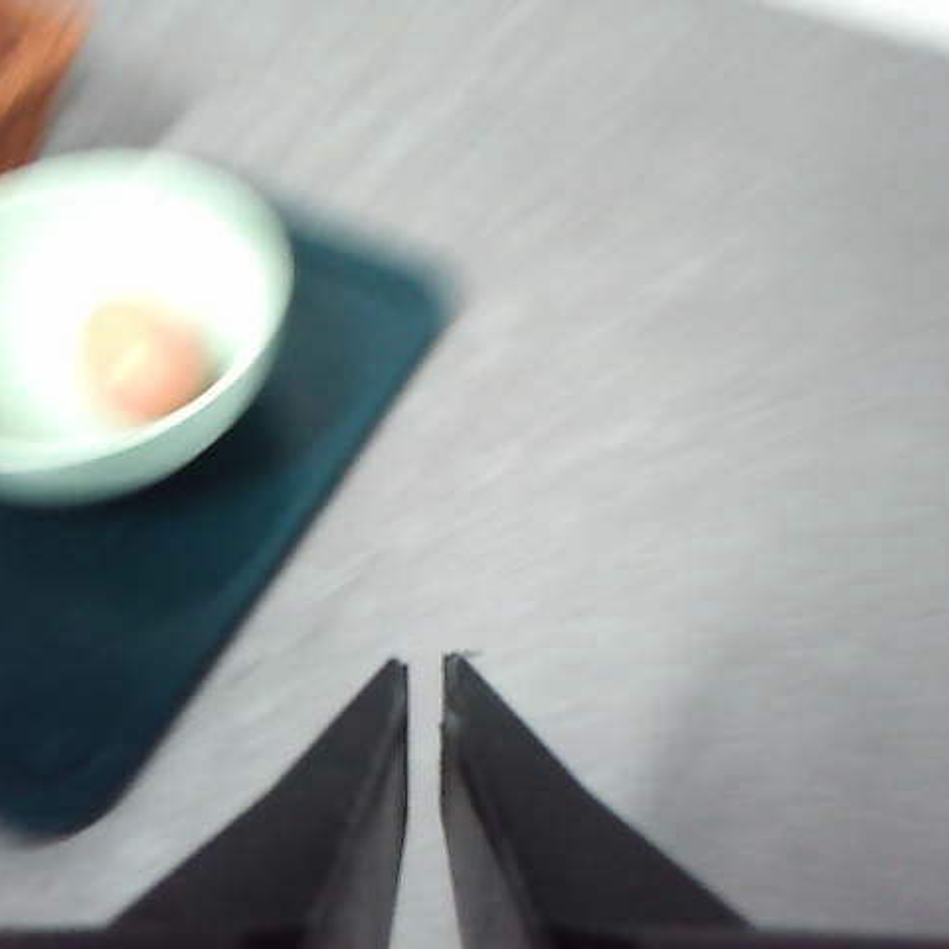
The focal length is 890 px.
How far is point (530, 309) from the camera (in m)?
0.395
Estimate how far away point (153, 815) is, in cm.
26.8
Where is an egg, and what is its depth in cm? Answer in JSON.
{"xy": [145, 360], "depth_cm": 30.9}
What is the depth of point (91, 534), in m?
0.316
